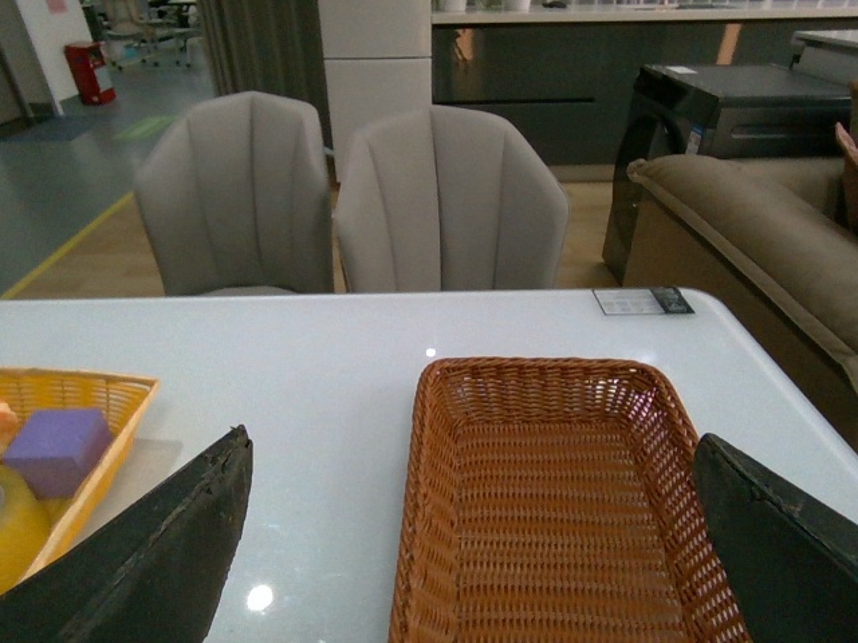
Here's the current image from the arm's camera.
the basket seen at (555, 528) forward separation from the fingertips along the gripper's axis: 9.7 in
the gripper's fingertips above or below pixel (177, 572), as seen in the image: above
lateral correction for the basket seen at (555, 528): right
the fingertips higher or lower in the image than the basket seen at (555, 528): higher
